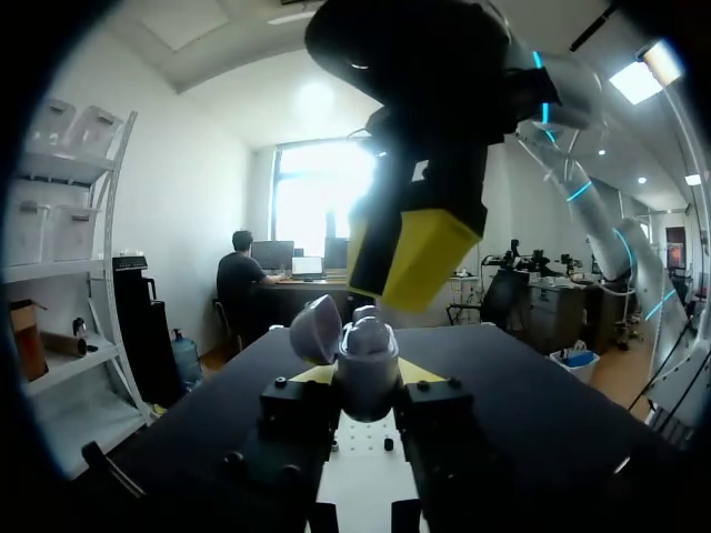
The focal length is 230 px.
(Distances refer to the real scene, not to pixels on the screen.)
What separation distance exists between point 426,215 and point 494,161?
3350 mm

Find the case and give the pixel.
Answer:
[366,358]

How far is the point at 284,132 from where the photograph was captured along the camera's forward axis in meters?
2.434

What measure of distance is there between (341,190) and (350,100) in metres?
1.150

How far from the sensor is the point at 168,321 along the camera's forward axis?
1403mm

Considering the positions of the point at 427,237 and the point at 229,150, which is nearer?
the point at 427,237

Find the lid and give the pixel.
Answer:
(316, 327)

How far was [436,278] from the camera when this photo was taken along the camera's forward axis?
76 mm

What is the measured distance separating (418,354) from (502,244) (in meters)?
2.790

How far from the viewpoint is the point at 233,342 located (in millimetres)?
2055

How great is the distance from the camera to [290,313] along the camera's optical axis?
7.337 ft

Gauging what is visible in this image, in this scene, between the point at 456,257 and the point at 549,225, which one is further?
the point at 549,225

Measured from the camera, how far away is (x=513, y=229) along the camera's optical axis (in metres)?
2.606

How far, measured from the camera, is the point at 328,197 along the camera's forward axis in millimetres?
2818

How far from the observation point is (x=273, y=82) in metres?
1.481

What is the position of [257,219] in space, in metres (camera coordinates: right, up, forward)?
(-1.454, 0.700, 2.834)

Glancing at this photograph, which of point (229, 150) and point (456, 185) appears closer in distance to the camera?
point (456, 185)

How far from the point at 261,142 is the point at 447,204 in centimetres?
336.1

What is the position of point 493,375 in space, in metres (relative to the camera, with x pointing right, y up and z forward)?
(0.229, -0.187, 0.345)
